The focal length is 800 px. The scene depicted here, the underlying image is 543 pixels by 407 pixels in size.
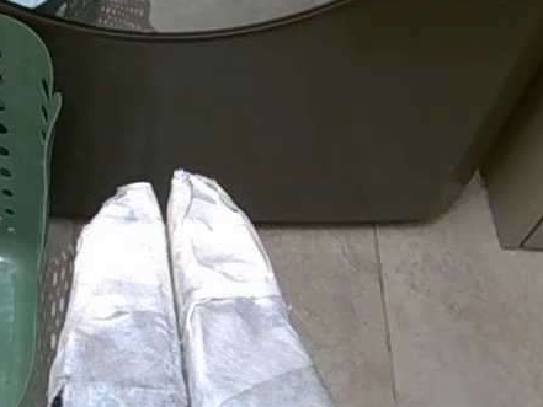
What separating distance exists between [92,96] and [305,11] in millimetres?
200

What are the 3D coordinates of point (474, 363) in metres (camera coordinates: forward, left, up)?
(0.848, -0.196, -0.159)

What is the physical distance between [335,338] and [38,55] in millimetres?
416

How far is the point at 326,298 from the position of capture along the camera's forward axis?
86.1 centimetres

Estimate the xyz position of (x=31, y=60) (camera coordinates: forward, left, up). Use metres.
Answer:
(0.627, 0.194, 0.117)

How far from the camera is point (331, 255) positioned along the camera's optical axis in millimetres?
890

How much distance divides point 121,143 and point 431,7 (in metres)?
0.293

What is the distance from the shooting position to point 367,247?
0.900 m

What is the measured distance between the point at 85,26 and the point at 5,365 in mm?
351

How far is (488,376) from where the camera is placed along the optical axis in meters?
0.843

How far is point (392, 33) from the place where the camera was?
0.669 metres

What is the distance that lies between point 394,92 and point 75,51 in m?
0.277

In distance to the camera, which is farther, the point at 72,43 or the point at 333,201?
the point at 333,201

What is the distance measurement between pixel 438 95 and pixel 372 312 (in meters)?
0.241

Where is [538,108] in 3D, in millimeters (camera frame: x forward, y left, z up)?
(827, -245, 90)

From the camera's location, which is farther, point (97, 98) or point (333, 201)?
point (333, 201)

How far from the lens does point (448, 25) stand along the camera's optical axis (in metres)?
0.670

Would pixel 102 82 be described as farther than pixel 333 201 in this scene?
No

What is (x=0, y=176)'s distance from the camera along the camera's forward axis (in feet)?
2.462

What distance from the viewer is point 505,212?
917mm

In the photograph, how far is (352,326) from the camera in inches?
33.37
